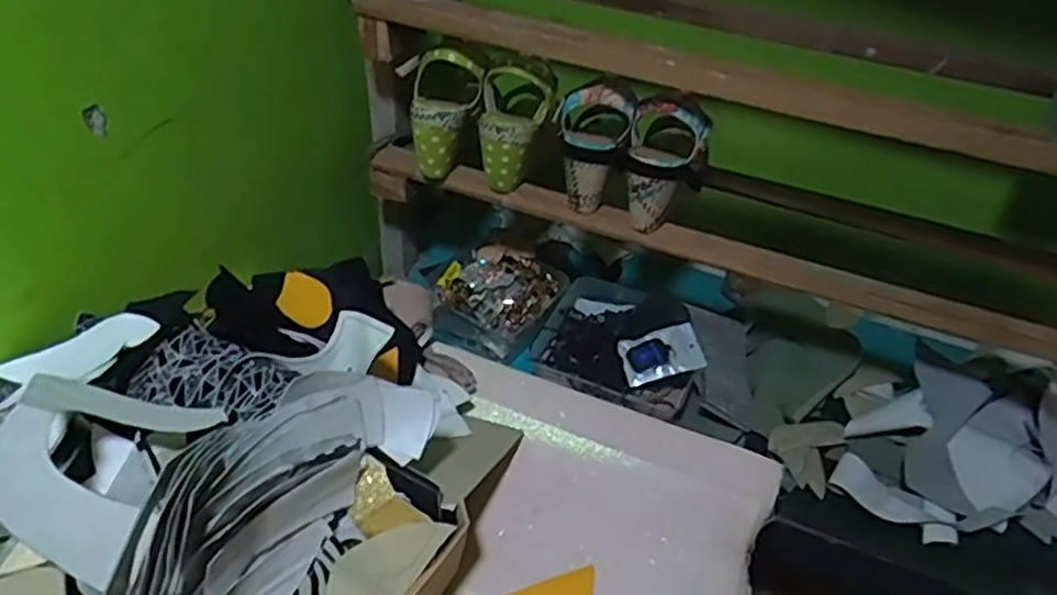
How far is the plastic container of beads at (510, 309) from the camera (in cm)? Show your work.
Opposite edges: (526, 251), (465, 349)
Real span across the view ≈ 16.0 cm
Span in the image = √((526 - 465)² + (349 - 251)²) = 115 px
Focal length ≈ 720 px
Depth = focal length × real span / span in the image = 720 × 16.0 / 115 = 100.2 cm
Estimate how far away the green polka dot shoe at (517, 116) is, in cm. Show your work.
Opposite edges: (524, 56), (505, 193)
Real span across the view ≈ 15.6 cm
Span in the image = √((524 - 505)² + (193 - 56)²) = 138 px
Depth = focal length × real span / span in the image = 720 × 15.6 / 138 = 81.4 cm
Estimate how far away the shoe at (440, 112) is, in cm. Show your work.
Opposite edges: (458, 48), (426, 179)
Real span across the view ≈ 15.3 cm
Span in the image = √((458 - 426)² + (179 - 48)²) = 135 px
Depth = focal length × real span / span in the image = 720 × 15.3 / 135 = 81.6 cm
